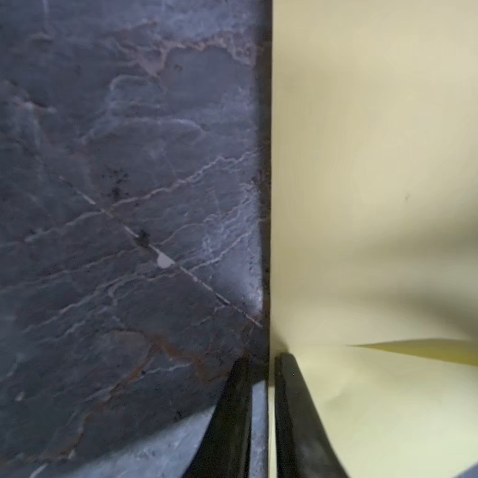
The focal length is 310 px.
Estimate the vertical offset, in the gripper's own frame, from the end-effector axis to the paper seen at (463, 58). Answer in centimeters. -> Up: 8.2cm
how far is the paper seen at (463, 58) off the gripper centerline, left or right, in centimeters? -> Right: 5.7cm
